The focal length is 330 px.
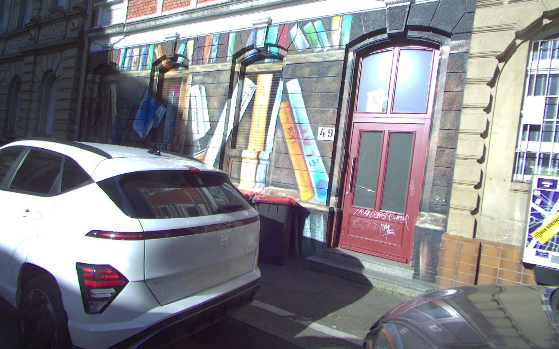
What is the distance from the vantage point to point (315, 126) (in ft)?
19.0

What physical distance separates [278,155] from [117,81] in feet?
20.1

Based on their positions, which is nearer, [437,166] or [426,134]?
[437,166]

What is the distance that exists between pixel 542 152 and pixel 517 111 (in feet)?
2.06

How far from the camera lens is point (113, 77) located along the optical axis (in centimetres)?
947

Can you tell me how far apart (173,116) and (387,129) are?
5.20 m

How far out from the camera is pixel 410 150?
533 cm

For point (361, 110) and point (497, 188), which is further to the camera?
point (361, 110)

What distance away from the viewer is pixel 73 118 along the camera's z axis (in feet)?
31.4

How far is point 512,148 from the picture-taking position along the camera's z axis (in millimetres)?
4467

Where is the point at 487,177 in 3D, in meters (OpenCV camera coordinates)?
(2.85, 0.04, 4.55)

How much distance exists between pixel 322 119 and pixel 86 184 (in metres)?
4.19

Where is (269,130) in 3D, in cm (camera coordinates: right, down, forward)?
(-20, -87, 662)

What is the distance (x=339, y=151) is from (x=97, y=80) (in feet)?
25.6

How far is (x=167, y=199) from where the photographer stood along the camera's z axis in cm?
235

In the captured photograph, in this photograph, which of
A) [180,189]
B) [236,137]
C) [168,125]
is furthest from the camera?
[168,125]

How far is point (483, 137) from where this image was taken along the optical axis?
454 centimetres

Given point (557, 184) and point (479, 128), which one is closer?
point (557, 184)

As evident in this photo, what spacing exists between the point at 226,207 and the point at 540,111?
173 inches

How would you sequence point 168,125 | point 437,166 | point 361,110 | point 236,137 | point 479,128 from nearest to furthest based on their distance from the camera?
point 479,128, point 437,166, point 361,110, point 236,137, point 168,125

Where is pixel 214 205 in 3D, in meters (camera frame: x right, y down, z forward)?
(-0.52, 0.24, 2.56)

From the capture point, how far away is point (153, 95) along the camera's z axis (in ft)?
27.0

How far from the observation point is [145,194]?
7.13ft
